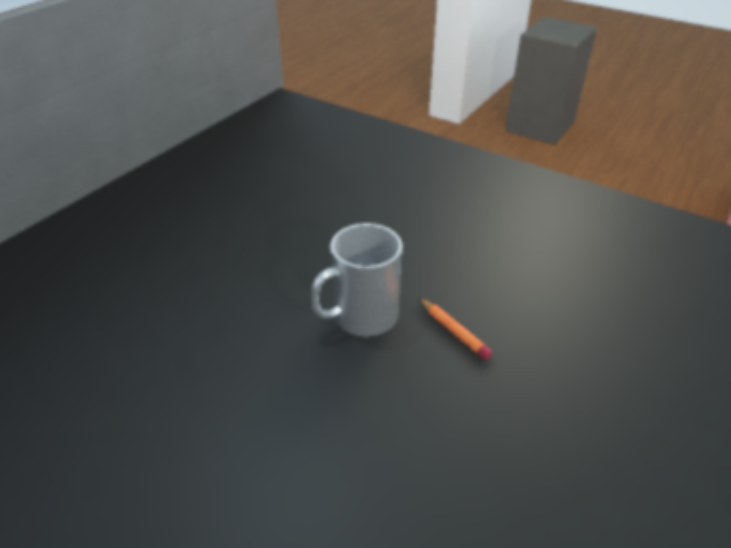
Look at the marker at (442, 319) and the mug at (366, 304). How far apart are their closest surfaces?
3.0 cm

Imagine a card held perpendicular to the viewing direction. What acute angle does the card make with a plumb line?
41°

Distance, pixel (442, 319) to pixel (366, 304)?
10.7 cm

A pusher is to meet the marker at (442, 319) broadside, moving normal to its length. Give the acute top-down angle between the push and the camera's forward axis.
53°

